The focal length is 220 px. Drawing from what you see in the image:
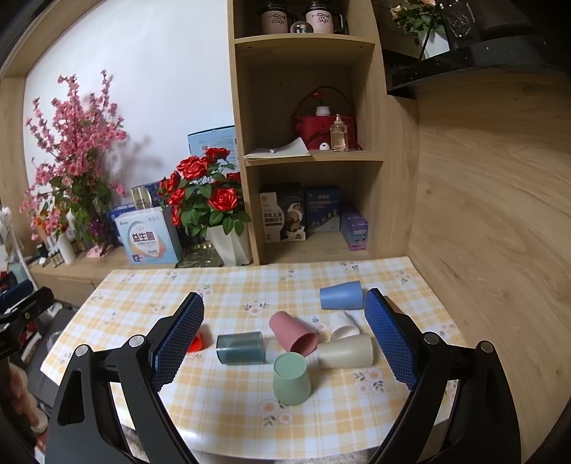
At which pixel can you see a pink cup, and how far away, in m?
(293,333), 0.408 m

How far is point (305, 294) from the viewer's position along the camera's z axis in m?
0.61

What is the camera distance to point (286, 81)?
76.1 centimetres

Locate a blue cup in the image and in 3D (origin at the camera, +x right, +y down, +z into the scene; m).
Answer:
(340, 294), at (0.144, 0.141, 0.516)

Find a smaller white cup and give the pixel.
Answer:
(343, 326)

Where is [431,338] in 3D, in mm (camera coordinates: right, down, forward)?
(59, 40, 65)

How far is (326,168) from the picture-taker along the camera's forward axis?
0.95 meters

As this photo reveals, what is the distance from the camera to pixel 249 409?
0.32 meters

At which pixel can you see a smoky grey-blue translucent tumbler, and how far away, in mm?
(241, 348), 391 mm

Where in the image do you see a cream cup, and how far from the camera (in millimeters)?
[346, 351], 362 millimeters

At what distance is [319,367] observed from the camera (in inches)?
15.59

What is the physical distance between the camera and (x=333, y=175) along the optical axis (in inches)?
37.74

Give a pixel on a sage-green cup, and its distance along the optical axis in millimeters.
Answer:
(291, 378), 284 millimeters

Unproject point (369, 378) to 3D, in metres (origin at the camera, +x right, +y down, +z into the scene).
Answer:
(0.175, 0.283, 0.351)

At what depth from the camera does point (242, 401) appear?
0.33m

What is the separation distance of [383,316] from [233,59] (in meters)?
0.67

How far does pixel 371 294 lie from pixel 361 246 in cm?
77.5

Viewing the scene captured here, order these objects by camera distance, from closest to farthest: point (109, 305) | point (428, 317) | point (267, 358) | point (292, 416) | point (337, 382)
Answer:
point (292, 416), point (337, 382), point (267, 358), point (428, 317), point (109, 305)

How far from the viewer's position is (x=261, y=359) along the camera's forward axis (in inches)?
15.27

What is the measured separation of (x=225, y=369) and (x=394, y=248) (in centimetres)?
66.0

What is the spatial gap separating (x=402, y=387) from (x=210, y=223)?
651 millimetres

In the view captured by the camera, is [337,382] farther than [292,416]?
Yes

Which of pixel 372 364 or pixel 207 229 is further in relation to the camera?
pixel 207 229
